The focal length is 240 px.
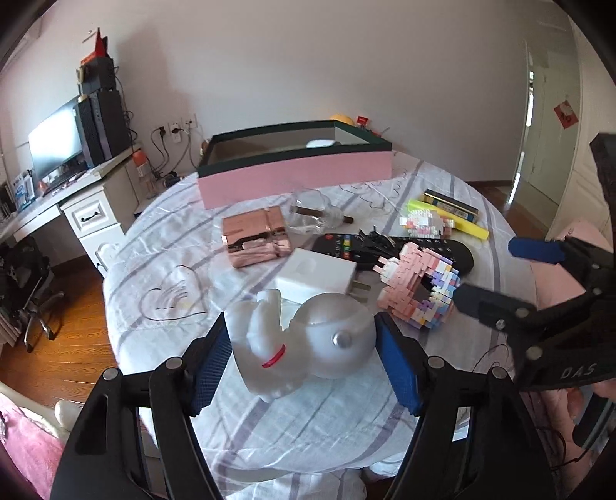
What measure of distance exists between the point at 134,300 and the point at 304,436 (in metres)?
0.182

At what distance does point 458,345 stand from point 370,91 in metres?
1.634

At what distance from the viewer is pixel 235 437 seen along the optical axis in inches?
3.94

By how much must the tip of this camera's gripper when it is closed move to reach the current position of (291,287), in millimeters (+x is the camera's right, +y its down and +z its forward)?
(-7, -11, 33)

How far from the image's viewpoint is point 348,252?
0.199 meters

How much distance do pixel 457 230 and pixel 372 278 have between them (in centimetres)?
13.5

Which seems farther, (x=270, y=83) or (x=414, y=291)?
(x=270, y=83)

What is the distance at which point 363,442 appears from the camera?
0.094 m

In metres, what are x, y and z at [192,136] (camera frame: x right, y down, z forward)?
(-0.643, -0.684, 1.157)

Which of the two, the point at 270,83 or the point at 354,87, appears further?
the point at 354,87

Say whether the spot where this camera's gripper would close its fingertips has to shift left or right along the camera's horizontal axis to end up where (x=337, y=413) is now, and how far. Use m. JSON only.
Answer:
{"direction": "right", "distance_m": 0.020}

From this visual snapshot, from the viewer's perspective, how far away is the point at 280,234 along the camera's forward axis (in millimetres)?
192

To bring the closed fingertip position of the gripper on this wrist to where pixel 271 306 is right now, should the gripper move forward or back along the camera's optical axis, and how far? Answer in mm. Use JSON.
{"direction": "back", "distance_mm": 35}

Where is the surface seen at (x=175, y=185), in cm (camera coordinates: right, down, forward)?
(-23.6, -12.7, 38.3)

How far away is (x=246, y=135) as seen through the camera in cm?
45.8

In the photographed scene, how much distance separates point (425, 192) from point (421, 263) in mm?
179

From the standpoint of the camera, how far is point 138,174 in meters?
0.958

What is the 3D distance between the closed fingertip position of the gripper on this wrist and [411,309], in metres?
0.073

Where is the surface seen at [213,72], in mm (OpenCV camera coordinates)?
(-496, -1012, 965)

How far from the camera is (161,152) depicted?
1.142 metres

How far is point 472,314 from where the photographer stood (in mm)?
106

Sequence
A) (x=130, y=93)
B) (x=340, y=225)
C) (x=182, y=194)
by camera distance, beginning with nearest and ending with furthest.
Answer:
(x=340, y=225) → (x=182, y=194) → (x=130, y=93)

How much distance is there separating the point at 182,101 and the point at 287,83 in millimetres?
618

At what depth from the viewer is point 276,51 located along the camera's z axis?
0.982 metres

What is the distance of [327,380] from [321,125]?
51.5cm

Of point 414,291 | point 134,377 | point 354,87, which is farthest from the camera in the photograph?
point 354,87

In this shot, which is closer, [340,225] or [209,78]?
[340,225]
